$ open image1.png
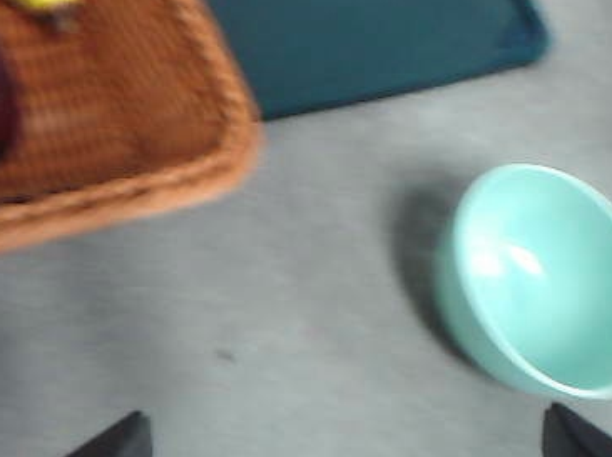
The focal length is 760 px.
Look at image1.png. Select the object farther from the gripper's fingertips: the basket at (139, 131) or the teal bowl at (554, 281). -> The teal bowl.
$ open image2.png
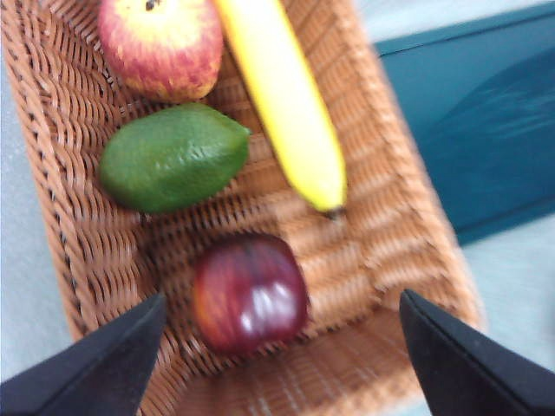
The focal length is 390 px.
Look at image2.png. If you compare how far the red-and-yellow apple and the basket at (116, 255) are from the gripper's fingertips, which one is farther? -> The red-and-yellow apple.
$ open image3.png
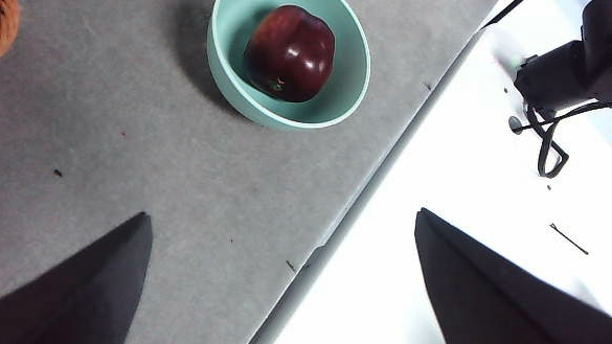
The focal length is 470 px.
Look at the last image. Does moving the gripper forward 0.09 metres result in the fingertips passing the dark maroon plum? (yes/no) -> No.
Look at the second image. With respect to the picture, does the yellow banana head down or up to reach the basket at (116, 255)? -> Down.
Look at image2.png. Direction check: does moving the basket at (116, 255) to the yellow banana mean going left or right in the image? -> Right.
